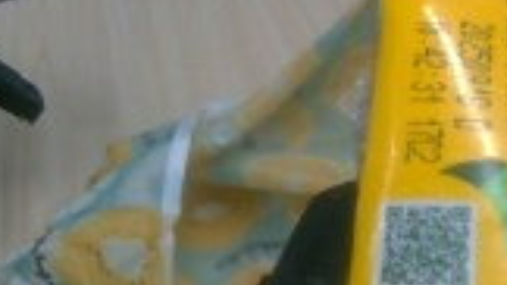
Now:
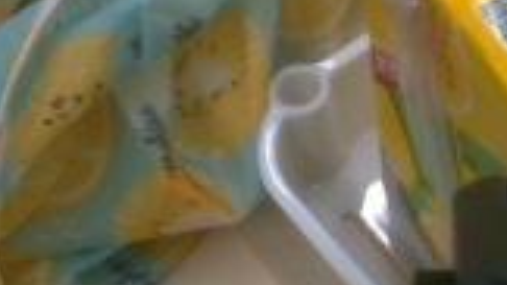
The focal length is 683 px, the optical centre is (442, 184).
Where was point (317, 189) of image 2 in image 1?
out of view
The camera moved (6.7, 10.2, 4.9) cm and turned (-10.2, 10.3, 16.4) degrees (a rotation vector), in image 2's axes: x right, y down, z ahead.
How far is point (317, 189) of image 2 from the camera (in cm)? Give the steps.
Same point in image 1: out of view, so can't triangulate
Depth by eye ≈ 21.4 cm
